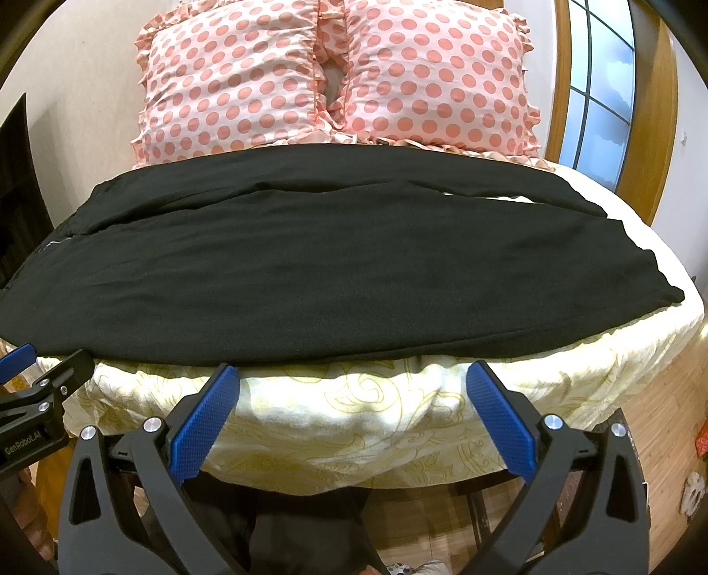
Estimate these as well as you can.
1. Camera-to-point at 146,270 range? Answer in inches. A rough figure will do.
7in
2. Which one is closer up, the point at 179,159 or the point at 449,377?
The point at 449,377
3. Guess how far the point at 164,156 is from the lens. Answer in inches. A rough figure will do.
17in
4. At what distance from the camera does the point at 421,247 appear? Answer in inches. A rough figure will do.
7in
5. The point at 170,278 is how far from the camera? Answer in inches. A rough figure will do.
6in
6. The point at 537,154 is how far from the camera? Answer in inches. A rough figure will do.
19in
